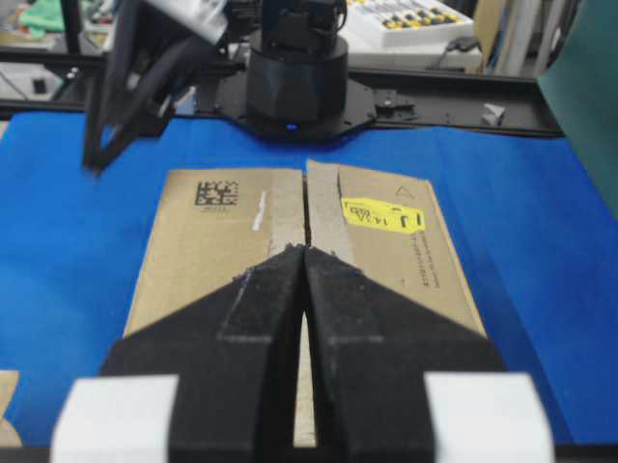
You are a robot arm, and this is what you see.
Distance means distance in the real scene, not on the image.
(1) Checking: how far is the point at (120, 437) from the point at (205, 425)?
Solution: Looks like 11 mm.
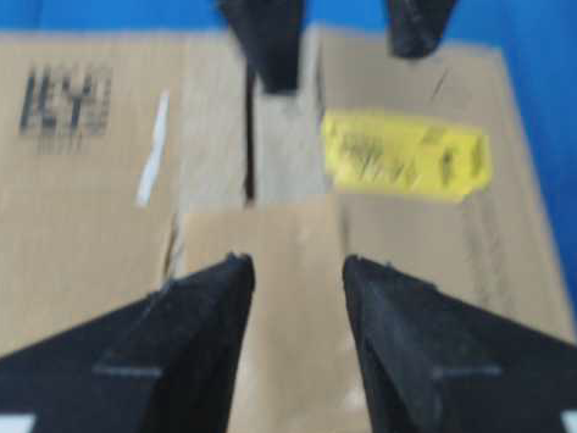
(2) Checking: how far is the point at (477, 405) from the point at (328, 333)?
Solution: Looks like 146 mm.
